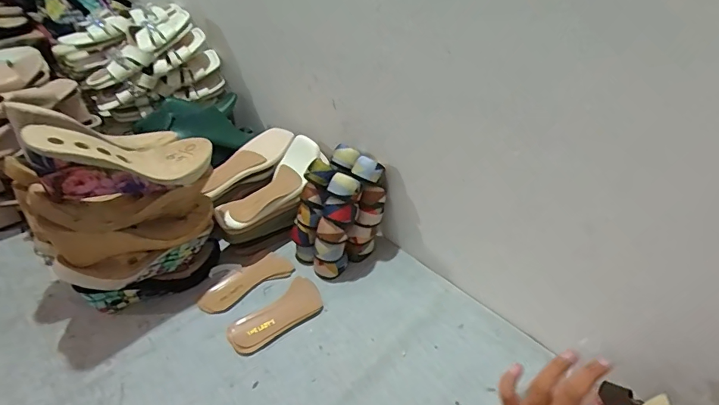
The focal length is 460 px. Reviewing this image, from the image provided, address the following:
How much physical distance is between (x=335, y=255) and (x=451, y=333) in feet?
0.746

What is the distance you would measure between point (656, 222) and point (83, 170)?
0.710m

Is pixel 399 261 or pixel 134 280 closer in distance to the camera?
pixel 134 280

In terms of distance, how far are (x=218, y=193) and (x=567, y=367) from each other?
0.659 m

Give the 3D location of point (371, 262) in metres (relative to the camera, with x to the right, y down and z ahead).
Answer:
(0.023, 0.112, 0.843)

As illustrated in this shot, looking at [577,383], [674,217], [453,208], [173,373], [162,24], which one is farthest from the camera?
[162,24]

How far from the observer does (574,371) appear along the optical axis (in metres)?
0.385

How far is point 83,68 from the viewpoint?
0.991 meters

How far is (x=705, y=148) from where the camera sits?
520mm

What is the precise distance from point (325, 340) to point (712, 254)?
524mm

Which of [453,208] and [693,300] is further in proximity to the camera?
[453,208]

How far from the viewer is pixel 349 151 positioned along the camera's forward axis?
2.576 feet

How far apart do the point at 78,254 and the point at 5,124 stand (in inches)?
10.74

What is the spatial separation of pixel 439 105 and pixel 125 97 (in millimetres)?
634

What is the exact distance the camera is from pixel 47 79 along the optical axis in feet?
2.797

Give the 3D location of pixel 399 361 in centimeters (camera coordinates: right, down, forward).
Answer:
(5.9, 23.8, 68.2)

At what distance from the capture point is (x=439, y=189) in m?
0.767

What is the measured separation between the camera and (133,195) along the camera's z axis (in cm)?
64.9

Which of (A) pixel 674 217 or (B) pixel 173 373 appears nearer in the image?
(A) pixel 674 217

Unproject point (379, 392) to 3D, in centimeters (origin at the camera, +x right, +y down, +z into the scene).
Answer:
(2.8, 27.1, 65.1)

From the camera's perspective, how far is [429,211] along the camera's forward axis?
0.799 m

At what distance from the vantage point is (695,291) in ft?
1.819

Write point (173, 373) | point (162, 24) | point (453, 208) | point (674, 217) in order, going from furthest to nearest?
point (162, 24) → point (453, 208) → point (173, 373) → point (674, 217)
